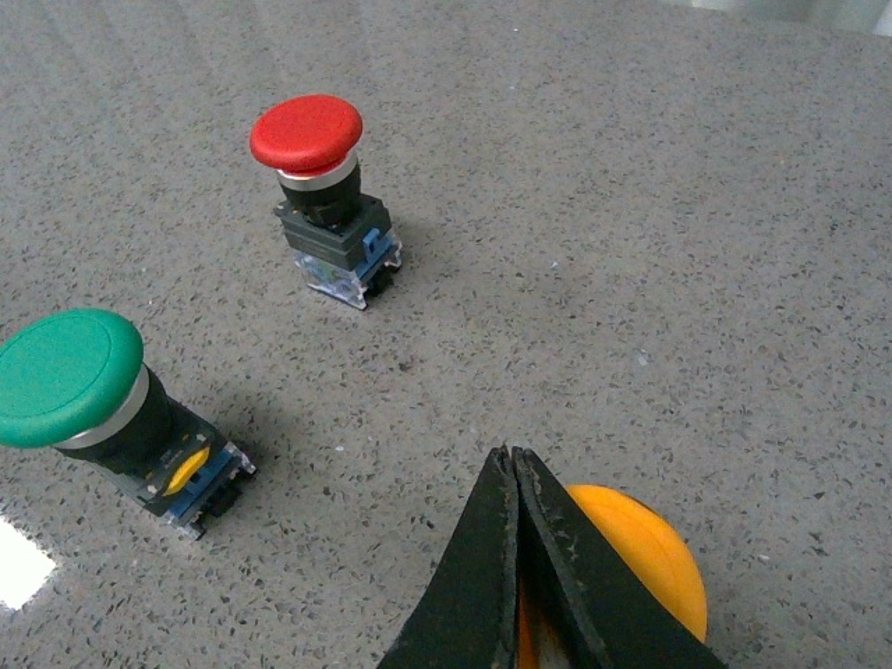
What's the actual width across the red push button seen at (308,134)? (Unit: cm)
3.7cm.
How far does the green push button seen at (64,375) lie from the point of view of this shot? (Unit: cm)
13.9cm.
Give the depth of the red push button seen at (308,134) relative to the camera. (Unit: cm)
18.8cm.
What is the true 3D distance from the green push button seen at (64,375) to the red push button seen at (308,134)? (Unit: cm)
10.6cm.
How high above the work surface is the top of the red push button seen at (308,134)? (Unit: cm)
8.1cm.
